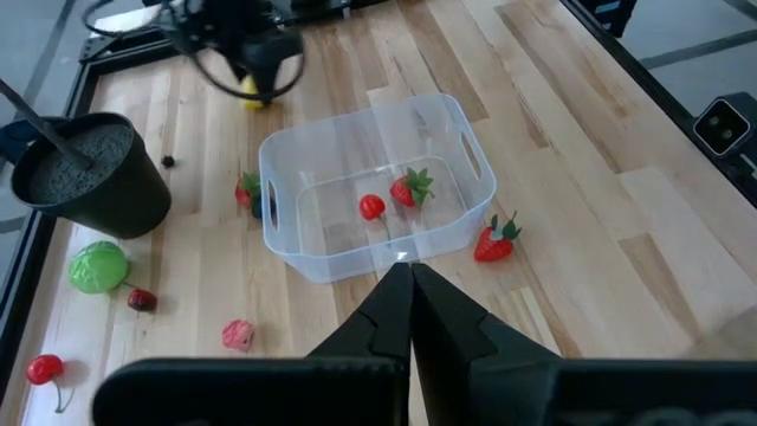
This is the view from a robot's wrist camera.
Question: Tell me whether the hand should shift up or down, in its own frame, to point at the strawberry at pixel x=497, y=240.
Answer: Down

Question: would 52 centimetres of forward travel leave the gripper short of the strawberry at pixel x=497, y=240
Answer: No

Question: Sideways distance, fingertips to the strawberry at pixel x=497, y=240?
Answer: Right 9.4 centimetres

